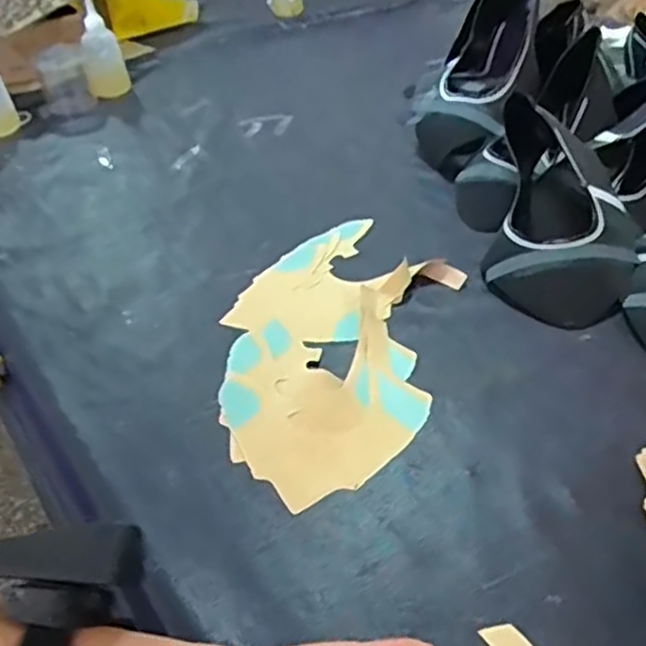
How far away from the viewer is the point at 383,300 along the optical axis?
670 mm

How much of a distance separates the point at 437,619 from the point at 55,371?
39.2cm

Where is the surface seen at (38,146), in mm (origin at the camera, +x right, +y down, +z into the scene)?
(-417, -258, 1059)

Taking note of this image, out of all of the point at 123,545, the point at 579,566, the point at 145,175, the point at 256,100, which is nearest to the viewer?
the point at 123,545

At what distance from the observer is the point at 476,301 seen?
672mm

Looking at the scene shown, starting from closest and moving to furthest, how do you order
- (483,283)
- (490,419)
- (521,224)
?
(490,419) → (483,283) → (521,224)

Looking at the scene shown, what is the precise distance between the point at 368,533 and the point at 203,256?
400mm

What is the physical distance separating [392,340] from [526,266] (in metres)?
0.158

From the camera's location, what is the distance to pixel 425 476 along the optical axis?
1.638 ft

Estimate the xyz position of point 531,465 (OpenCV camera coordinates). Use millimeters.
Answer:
(154, 105, 506)

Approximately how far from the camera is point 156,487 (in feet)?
1.678

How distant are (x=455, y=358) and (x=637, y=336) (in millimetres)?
164

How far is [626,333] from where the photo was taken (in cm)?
61.2

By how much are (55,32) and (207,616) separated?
1.146 metres

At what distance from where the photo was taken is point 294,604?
42.4 cm

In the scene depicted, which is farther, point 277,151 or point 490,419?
point 277,151

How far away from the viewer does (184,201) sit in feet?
2.951

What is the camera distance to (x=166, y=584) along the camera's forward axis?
44.1 cm

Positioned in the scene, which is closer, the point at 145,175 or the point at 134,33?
the point at 145,175

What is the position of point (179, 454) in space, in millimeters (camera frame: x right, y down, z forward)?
(-109, 100, 535)

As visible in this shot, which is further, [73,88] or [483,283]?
[73,88]

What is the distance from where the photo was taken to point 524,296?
672 millimetres

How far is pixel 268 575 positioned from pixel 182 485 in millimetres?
107
